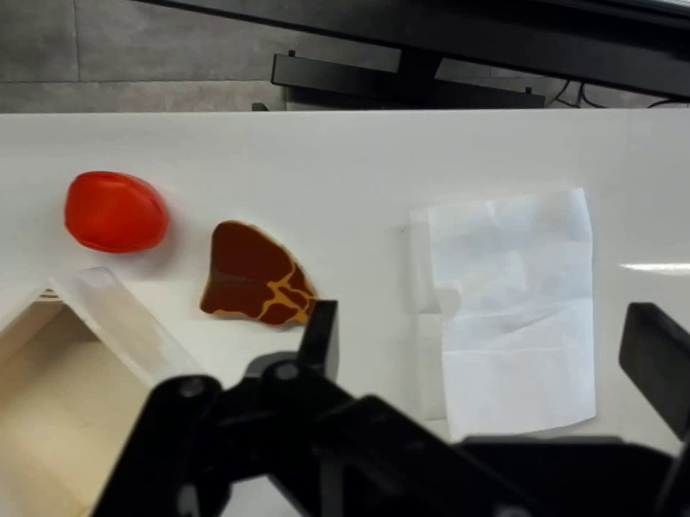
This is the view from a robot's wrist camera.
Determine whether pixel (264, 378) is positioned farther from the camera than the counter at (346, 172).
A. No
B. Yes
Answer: A.
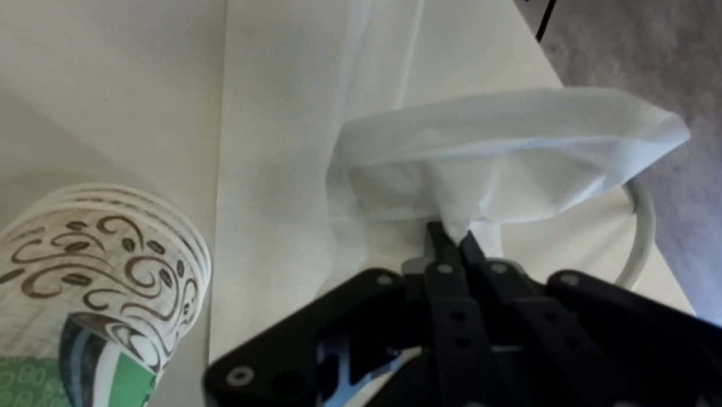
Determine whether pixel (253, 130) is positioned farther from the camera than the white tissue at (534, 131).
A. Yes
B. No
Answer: A.
